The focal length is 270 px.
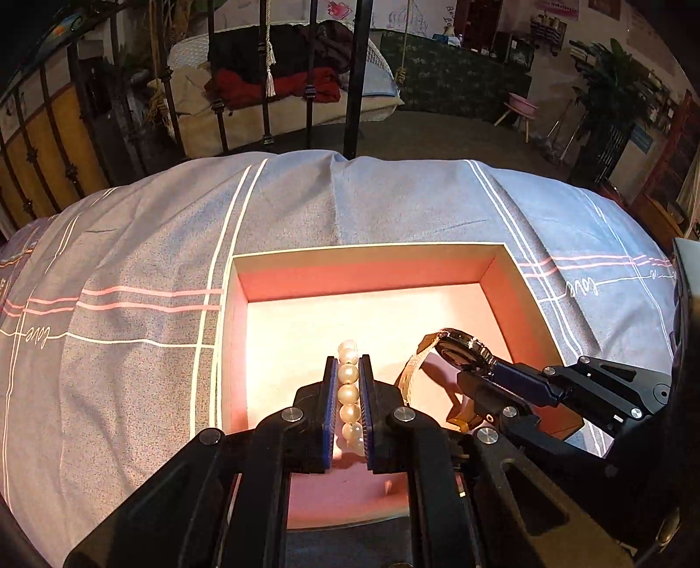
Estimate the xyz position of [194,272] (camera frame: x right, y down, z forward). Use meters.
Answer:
(-0.128, -0.018, 0.195)

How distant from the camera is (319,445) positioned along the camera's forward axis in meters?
0.069

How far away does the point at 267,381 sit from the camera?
159mm

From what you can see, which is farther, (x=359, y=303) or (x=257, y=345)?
(x=359, y=303)

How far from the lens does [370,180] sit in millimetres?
284

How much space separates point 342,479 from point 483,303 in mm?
172

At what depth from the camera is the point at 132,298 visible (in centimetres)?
16.6

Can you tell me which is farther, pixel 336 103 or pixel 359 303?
pixel 336 103

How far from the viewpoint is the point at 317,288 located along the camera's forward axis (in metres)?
0.190

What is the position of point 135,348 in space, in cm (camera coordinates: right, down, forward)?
(-15.7, 4.0, 14.8)

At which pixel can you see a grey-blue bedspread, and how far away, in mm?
(131, 271), 173 mm

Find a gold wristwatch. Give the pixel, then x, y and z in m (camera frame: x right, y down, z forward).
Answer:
(460,351), at (0.063, 0.033, 0.142)

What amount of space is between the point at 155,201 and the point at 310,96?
495 millimetres

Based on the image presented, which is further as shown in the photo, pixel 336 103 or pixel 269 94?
pixel 336 103

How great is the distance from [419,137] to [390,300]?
5.777ft

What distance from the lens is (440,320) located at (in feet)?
0.642

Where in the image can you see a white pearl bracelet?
[348, 393]

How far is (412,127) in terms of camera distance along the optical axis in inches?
64.68

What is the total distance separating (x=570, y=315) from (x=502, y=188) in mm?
193

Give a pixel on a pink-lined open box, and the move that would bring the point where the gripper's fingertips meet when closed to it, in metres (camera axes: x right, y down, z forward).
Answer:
(367, 279), offset (0.013, -0.045, 0.062)

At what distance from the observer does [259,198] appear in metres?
0.248
